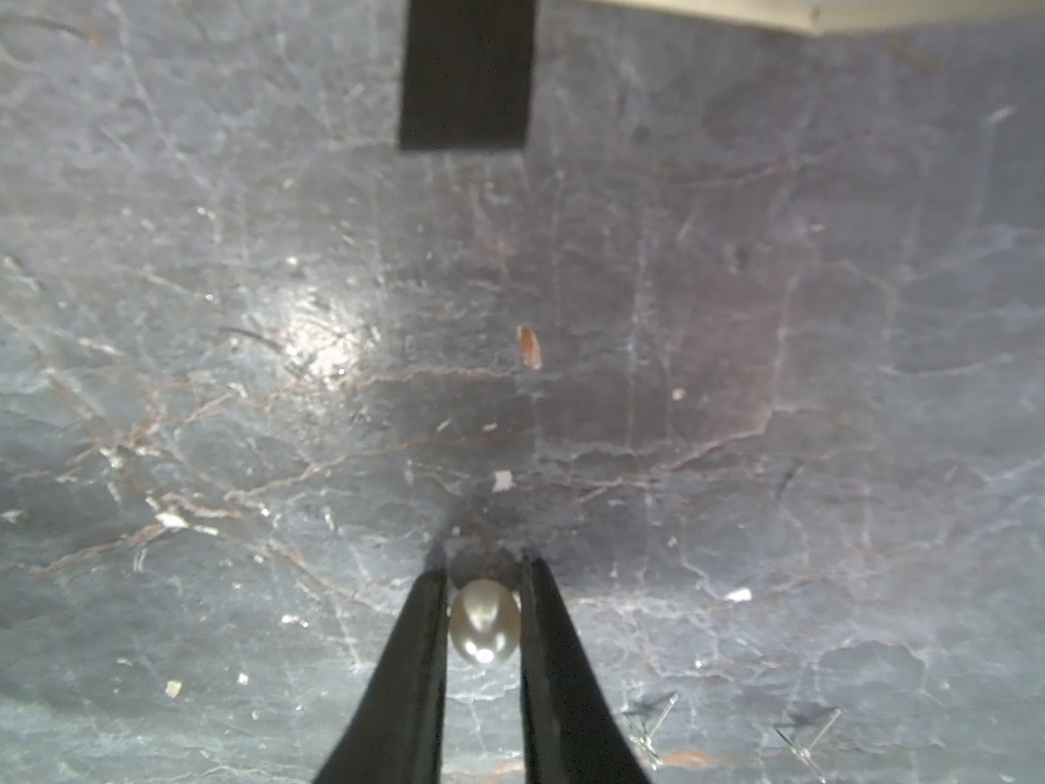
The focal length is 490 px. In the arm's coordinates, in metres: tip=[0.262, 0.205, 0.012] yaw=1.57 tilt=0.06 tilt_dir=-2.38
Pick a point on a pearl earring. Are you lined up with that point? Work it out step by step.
Pearl earring: pixel (485, 621)
Spot straight below the gripper: (479, 613)
Error right in the image ≈ 0.001 m
Error up in the image ≈ 0.001 m
Image right, in the arm's axes = (cos(yaw), sin(yaw)) = (cos(1.57), sin(1.57)) = (0.001, 1.000)
Image up, in the arm's axes = (-sin(yaw), cos(yaw)) = (-1.000, 0.001)
Move = error right · image right + error up · image up = 0.001 · (0.001, 1.000) + 0.001 · (-1.000, 0.001) = (-0.001, 0.001) m
Goal = tip + move = (0.262, 0.205) + (-0.001, 0.001) = (0.261, 0.206) m
Distance to move = √((-0.001)² + 0.001²) = 0.001 m
Lined up (within 0.02 m)? 0.001 < 0.02, so yes
